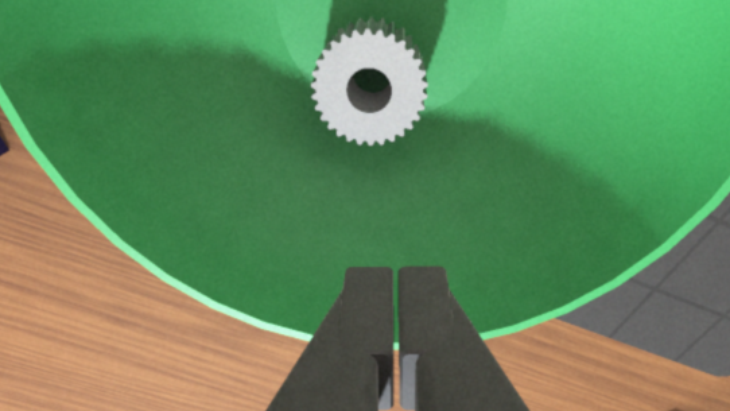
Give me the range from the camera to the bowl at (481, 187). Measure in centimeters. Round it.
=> Somewhere near 17 centimeters.
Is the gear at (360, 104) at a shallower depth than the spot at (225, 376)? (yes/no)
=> yes
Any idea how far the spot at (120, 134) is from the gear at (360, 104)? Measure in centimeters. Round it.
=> Straight line: 7 centimeters.
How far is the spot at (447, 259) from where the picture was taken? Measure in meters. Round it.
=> Its depth is about 0.17 meters.
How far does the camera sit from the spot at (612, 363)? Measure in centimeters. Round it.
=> It's roughly 24 centimeters from the lens.
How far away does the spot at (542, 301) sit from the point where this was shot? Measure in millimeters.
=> Depth: 144 millimeters.
